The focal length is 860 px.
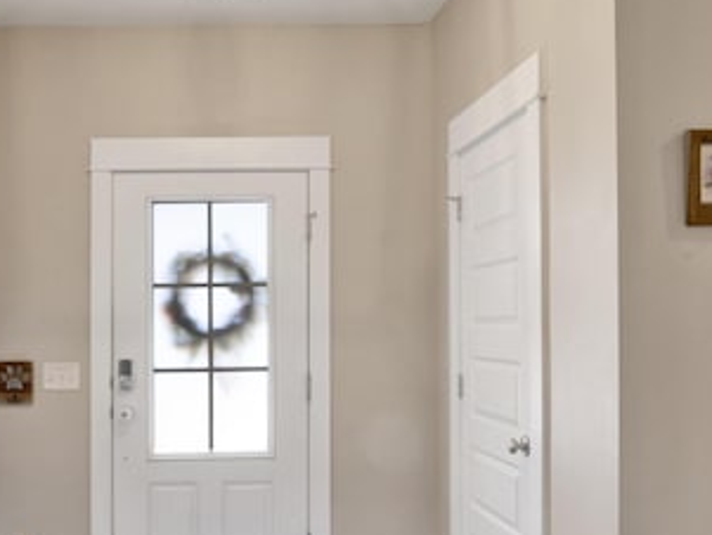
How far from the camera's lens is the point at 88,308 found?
3693 millimetres

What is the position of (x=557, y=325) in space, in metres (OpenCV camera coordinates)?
(0.59, 0.18, 2.76)

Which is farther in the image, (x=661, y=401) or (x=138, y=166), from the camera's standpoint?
(x=138, y=166)

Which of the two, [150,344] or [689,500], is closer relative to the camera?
[689,500]

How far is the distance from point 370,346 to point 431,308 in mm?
327

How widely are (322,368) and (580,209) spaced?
1.58 meters

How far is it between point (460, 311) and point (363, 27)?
4.48 feet

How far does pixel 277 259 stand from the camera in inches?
153

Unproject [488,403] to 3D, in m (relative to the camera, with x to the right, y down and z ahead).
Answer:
(0.49, 0.52, 3.38)

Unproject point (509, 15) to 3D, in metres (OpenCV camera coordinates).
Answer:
(0.51, -0.87, 3.22)

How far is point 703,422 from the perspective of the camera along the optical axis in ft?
7.96

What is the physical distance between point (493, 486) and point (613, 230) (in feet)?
4.18

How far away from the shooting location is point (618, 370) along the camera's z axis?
7.83 ft

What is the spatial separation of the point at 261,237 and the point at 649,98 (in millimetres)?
1872

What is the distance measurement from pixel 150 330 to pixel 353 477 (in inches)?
44.6

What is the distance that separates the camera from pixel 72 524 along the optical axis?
3.60 metres

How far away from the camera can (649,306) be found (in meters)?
2.41

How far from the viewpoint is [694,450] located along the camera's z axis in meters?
2.41

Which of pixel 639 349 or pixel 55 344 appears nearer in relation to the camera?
pixel 639 349

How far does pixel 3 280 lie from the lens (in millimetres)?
3638

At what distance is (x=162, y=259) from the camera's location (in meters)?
3.79
